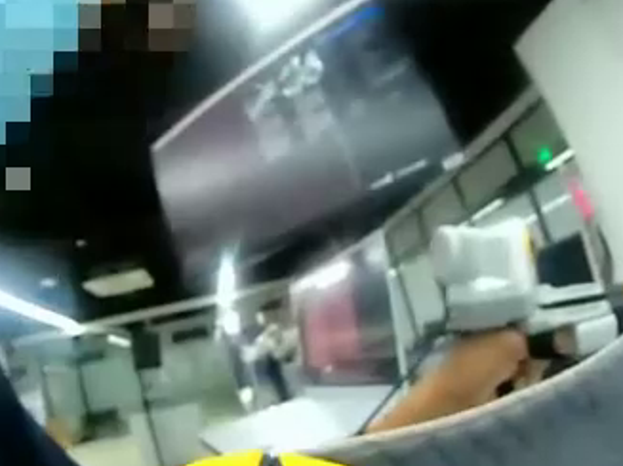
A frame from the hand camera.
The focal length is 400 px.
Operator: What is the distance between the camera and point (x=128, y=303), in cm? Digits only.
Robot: 489
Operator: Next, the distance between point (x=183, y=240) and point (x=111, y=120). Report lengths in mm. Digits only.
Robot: 2084
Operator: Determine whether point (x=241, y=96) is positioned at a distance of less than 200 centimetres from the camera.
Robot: Yes.
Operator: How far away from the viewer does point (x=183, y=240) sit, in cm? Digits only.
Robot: 84
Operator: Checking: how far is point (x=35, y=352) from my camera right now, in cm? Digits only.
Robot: 415
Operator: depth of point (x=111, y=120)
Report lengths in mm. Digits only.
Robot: 2439
